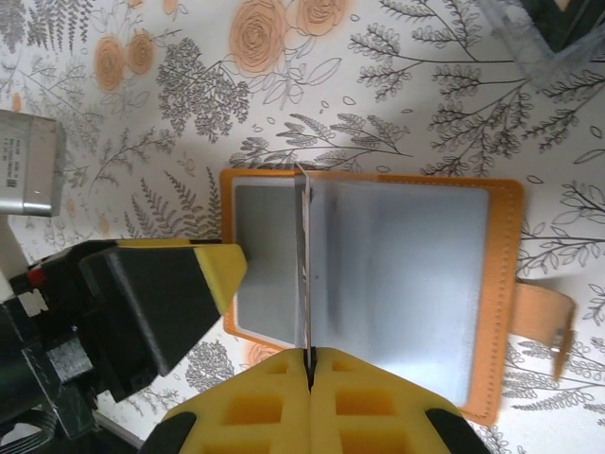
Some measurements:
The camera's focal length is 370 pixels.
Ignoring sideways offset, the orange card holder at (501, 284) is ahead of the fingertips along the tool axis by 5 centimeters.
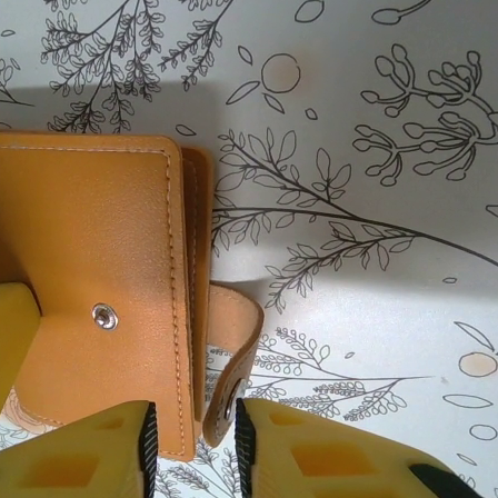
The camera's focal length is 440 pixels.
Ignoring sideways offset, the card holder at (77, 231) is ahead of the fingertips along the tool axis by 4 centimeters.
